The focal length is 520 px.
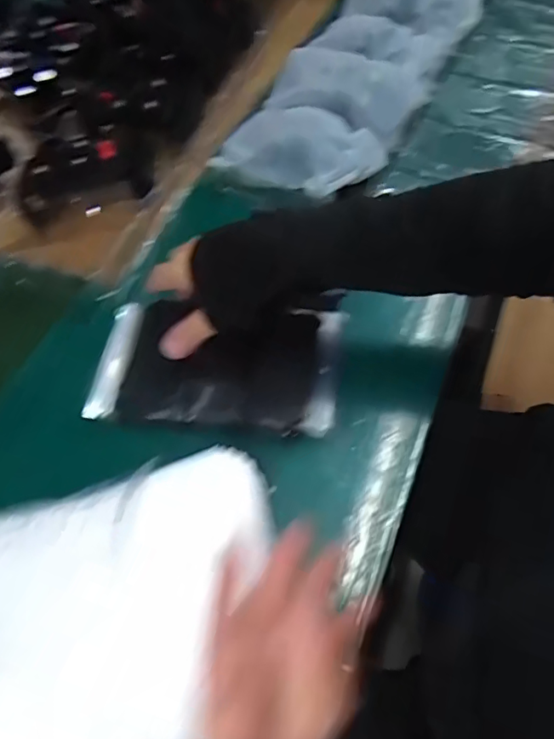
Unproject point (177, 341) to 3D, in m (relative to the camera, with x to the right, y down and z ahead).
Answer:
(-0.073, -0.022, 0.395)

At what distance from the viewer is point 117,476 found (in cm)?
57.7

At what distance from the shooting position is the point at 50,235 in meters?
0.56

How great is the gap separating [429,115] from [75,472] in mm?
547

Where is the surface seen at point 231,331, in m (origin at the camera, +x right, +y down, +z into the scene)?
(-0.037, -0.034, 0.443)

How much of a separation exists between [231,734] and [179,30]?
0.76 meters

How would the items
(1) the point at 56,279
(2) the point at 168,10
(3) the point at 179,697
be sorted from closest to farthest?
1. (3) the point at 179,697
2. (1) the point at 56,279
3. (2) the point at 168,10

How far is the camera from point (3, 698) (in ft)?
1.05

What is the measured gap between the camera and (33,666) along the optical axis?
1.068 ft

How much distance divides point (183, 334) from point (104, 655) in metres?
0.20

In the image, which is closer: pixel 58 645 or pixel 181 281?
pixel 58 645

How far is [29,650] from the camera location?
328mm

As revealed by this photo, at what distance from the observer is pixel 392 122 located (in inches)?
21.27

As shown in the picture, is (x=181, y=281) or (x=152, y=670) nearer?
(x=152, y=670)

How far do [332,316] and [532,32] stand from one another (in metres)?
0.52

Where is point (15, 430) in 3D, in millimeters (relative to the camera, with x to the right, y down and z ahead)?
(-262, 59, 557)

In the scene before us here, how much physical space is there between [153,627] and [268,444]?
0.14 metres

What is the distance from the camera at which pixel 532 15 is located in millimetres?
637

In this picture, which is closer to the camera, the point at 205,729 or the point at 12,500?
the point at 205,729

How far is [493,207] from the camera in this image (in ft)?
1.06

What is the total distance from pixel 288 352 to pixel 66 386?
258 millimetres

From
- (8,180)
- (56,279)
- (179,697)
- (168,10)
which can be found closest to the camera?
(179,697)

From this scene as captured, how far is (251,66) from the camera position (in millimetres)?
620
